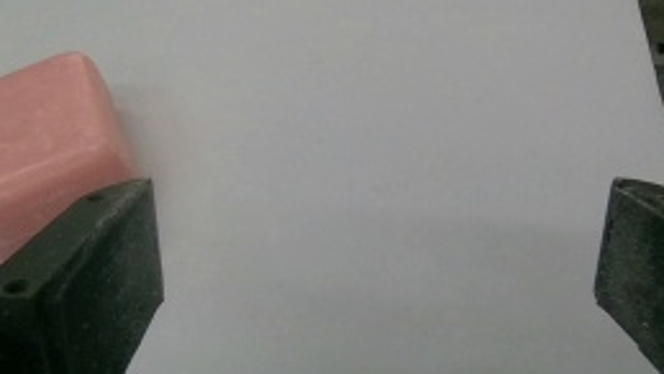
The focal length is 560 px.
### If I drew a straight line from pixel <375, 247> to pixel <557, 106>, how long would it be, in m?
0.087 m

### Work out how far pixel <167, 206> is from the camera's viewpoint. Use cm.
19.1 cm

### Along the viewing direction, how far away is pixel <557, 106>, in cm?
19.6 cm

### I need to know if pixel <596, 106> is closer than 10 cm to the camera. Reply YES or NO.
NO

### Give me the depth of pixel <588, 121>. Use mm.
189 mm

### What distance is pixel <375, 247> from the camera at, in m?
0.166 m

